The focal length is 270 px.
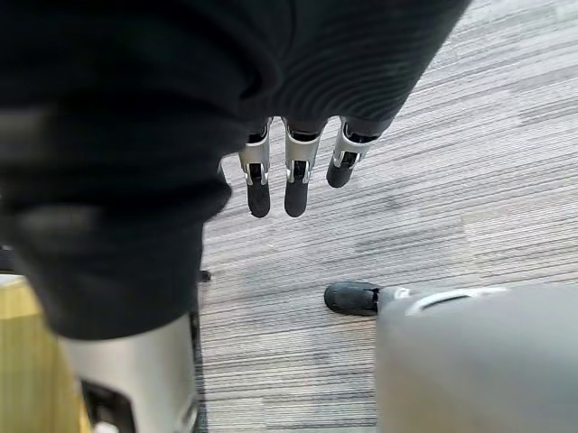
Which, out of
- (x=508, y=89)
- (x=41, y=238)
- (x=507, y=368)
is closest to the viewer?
(x=41, y=238)

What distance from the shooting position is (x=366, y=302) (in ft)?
1.680

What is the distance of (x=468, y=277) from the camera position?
488mm

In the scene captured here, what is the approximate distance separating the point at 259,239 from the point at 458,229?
1.321 feet

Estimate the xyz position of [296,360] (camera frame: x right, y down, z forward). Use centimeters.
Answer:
(3.2, 27.7, 56.3)

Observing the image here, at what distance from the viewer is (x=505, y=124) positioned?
510mm

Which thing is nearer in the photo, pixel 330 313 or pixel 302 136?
pixel 302 136

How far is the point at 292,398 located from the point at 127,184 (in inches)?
24.48

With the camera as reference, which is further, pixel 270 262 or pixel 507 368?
pixel 270 262

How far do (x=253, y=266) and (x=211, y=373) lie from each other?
0.849 ft

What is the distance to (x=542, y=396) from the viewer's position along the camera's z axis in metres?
0.094

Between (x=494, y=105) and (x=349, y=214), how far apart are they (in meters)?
0.343

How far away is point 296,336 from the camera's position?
1.878ft

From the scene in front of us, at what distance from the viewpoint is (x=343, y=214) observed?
1.921 ft

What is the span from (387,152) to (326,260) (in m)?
0.264

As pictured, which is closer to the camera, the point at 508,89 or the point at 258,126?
the point at 258,126

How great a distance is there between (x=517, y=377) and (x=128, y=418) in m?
0.132

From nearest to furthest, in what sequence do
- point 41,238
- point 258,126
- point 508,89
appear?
1. point 41,238
2. point 258,126
3. point 508,89

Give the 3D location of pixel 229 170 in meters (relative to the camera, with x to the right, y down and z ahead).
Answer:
(-0.132, -0.143, 0.703)

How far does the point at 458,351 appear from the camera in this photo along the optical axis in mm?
125

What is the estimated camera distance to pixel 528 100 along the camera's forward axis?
504mm

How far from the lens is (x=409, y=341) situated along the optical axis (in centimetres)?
15.4

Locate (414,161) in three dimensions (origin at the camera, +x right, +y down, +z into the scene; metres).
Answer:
(0.272, -0.131, 0.555)
